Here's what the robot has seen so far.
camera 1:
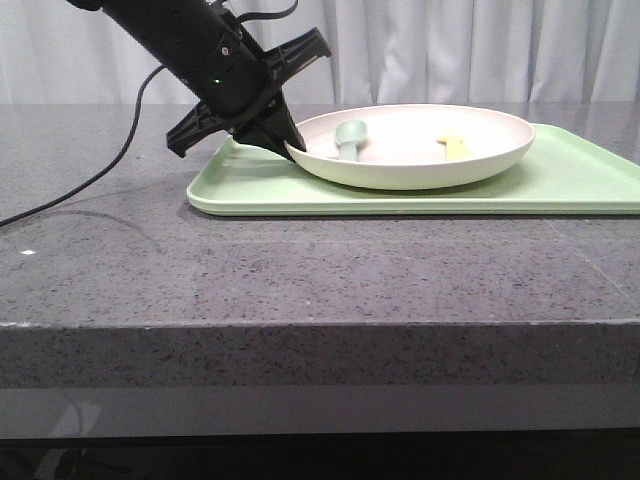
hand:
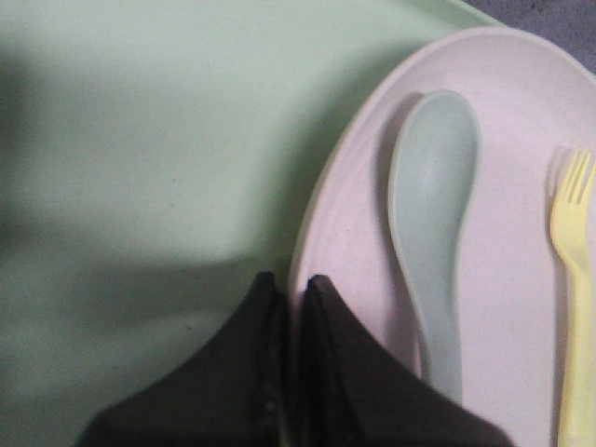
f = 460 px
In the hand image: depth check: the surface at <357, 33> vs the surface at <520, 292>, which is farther the surface at <520, 292>
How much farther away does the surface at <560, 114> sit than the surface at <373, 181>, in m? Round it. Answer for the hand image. 0.05m
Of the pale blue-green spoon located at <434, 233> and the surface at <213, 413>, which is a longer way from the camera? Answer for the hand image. the pale blue-green spoon located at <434, 233>
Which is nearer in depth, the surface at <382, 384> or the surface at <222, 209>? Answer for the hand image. the surface at <382, 384>
